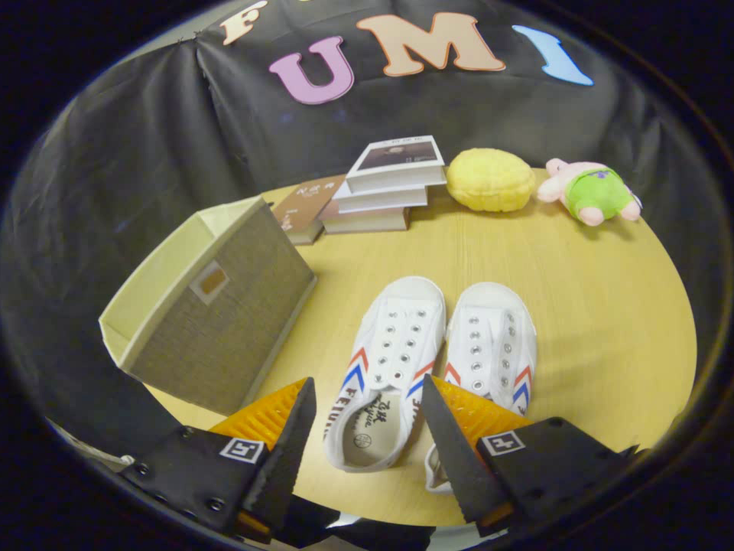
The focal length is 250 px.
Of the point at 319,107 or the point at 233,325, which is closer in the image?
the point at 233,325

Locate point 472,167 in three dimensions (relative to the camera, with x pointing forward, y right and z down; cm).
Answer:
(36.8, 17.9, -21.3)

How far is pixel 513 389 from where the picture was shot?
15.2 centimetres

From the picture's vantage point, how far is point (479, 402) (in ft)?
0.32

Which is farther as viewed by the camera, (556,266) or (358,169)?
(358,169)

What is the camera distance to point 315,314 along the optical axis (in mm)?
344

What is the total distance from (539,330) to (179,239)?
1.751 ft

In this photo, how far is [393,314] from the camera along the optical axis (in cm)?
25.1

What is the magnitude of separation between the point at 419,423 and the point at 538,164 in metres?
0.83

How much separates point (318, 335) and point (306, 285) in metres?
0.10

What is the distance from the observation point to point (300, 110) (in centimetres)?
70.4

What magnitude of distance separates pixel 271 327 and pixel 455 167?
0.43 m

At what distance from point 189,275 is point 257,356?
0.491ft

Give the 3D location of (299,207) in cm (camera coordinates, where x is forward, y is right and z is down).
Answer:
(55.9, -15.9, -18.4)

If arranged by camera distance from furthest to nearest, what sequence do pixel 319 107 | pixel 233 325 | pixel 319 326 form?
pixel 319 107 > pixel 319 326 > pixel 233 325

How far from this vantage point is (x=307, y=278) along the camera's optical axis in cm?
38.3

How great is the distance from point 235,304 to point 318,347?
12.1 cm

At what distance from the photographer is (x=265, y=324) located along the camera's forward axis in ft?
0.97

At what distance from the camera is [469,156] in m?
0.39

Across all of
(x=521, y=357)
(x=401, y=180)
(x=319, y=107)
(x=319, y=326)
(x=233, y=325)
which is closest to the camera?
(x=521, y=357)

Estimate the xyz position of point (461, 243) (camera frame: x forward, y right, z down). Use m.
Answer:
(0.371, 0.147, -0.058)

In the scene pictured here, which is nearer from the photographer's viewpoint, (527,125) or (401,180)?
(401,180)

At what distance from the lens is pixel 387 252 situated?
0.41 m
